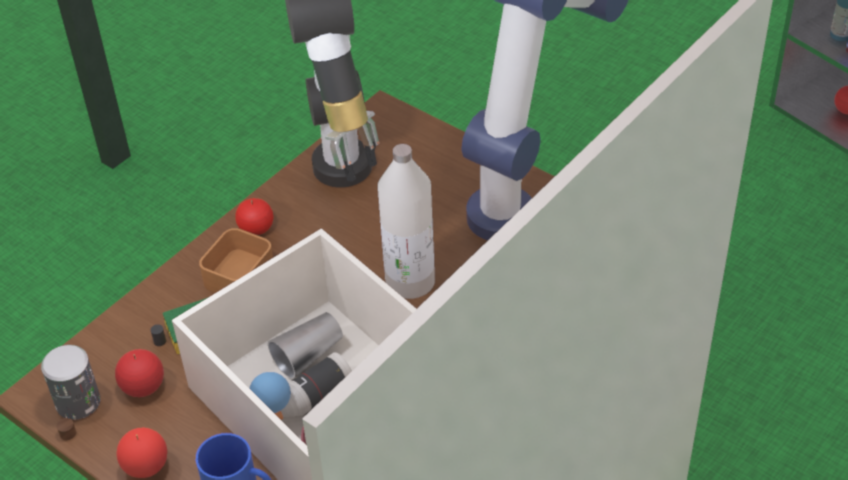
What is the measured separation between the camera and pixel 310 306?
2.387 metres

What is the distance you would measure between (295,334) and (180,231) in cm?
150.5

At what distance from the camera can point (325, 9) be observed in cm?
211.4

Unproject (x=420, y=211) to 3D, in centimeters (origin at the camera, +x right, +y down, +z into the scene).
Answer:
(-0.6, -4.7, 227.5)

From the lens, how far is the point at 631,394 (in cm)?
237.0

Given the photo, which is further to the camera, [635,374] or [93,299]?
[93,299]

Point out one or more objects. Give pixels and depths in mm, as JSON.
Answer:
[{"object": "cylinder", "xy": [158, 335], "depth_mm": 2339}, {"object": "bottle", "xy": [315, 385], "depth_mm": 2218}]

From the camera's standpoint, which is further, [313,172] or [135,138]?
[135,138]

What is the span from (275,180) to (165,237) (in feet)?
3.686

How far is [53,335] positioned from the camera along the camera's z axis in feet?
11.331

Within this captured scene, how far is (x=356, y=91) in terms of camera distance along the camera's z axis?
7.226 ft

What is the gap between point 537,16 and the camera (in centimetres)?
224.0

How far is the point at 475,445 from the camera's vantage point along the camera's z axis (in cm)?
189.3

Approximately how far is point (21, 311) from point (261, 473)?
5.452ft

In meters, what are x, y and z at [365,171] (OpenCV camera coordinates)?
(-0.112, -0.131, 2.619)

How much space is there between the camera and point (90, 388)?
7.306 feet

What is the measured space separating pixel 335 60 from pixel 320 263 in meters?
0.370
